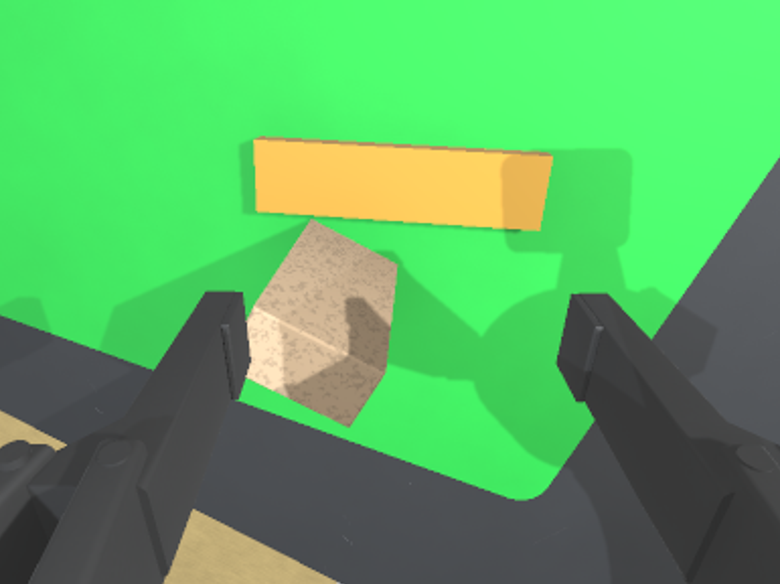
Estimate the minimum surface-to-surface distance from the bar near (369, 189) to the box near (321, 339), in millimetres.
roughly 5 mm

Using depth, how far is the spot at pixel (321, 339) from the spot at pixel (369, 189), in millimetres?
roughly 90 mm

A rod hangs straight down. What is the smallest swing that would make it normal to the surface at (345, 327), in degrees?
roughly 90 degrees

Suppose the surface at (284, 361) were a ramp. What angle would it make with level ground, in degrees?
roughly 0 degrees

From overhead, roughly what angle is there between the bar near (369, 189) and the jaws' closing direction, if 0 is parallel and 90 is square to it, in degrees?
roughly 2 degrees

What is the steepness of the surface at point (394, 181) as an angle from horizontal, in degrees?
roughly 0 degrees

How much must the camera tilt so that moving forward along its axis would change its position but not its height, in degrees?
roughly 65 degrees

